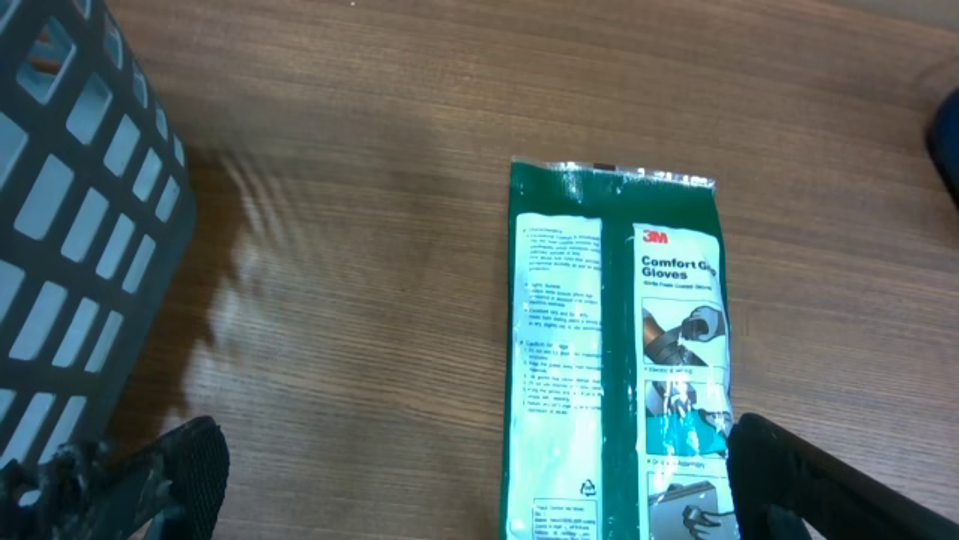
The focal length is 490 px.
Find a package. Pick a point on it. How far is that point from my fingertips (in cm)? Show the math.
Where the fingertips would meet: at (476, 444), depth: about 9.5 cm
Package: at (618, 374), depth: about 26.5 cm
Forward = object depth - fingertip depth = 26.5 - 9.5 = 17.0 cm
Right of the fingertips: about 7.5 cm
Down from the fingertips: about 2.2 cm
Distance = sqrt(forward^2 + right^2 + down^2) = sqrt(17.0^2 + 7.5^2 + 2.2^2) = 18.7 cm
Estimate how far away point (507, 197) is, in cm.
31.0
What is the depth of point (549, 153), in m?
0.324
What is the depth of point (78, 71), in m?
0.158
